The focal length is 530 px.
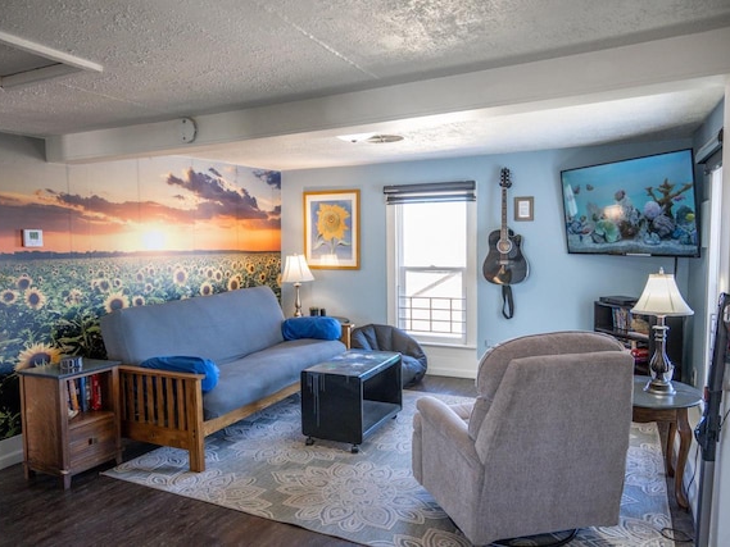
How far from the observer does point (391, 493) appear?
9.68 ft

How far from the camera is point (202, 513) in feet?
9.10

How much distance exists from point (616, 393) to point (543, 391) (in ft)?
1.14

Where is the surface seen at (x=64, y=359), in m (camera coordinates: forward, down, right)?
(3.32, 0.54, -1.90)

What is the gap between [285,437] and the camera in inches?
149

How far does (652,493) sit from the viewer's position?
2.93m

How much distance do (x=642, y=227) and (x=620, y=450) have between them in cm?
252

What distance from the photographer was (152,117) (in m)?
3.20

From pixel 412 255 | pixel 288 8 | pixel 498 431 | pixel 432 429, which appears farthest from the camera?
pixel 412 255

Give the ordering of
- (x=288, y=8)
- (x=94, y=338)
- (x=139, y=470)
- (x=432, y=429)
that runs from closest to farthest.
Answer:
1. (x=288, y=8)
2. (x=432, y=429)
3. (x=139, y=470)
4. (x=94, y=338)

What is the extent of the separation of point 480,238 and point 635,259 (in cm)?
138

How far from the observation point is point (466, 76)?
2.48m

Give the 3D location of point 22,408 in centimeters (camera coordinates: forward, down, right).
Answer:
(322, 83, -211)

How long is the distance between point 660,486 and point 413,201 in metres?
3.37

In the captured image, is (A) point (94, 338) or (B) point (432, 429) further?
(A) point (94, 338)

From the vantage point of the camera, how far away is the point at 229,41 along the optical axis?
199 cm

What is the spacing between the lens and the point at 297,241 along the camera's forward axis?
242 inches

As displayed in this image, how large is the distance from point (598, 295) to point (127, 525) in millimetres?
4167

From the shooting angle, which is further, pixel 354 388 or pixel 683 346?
pixel 683 346

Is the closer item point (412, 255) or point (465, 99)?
point (465, 99)

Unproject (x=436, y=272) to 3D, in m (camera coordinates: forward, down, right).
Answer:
(5.59, -0.01, 0.75)

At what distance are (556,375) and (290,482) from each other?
1752 mm

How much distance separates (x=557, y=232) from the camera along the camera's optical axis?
197 inches
